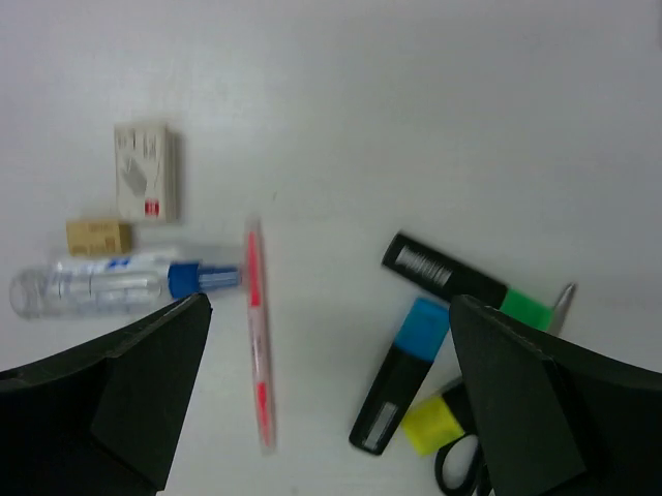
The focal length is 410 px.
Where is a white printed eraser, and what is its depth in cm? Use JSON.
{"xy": [146, 175], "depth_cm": 23.2}
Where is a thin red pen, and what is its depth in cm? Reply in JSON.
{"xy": [256, 331], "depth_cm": 25.7}
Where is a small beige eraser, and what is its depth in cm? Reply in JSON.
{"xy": [99, 236], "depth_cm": 24.0}
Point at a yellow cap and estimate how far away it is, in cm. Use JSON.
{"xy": [432, 425], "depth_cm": 25.0}
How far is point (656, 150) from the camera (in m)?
0.241
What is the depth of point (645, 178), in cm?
24.3
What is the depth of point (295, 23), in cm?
23.5
